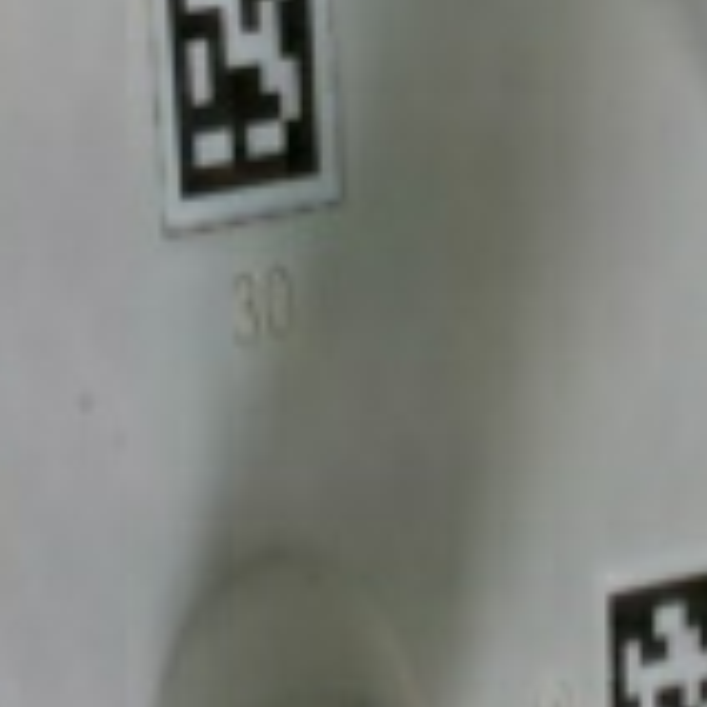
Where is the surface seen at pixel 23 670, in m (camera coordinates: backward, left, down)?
(-0.155, 0.048, 0.026)

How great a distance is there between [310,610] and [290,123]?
0.040 meters

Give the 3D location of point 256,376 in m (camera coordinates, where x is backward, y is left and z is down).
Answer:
(-0.156, 0.014, 0.002)

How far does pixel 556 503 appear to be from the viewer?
0.167m

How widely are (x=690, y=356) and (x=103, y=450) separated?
0.299 feet

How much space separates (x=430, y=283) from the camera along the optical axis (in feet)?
0.521

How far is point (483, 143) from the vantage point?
0.516 ft

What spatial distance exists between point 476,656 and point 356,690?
3.5 centimetres

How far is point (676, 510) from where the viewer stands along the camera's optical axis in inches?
6.74

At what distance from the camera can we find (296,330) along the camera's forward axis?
156mm

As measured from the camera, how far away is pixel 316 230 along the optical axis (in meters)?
0.155

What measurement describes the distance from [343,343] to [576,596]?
0.149 ft

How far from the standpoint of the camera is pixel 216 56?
5.87 inches

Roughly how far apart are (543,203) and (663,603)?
0.043 meters

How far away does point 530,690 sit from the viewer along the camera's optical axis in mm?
171

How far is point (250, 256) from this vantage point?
0.154 m

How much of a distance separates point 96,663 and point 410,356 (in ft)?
0.174

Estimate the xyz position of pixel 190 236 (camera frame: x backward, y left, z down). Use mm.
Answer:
(-152, 24, -10)
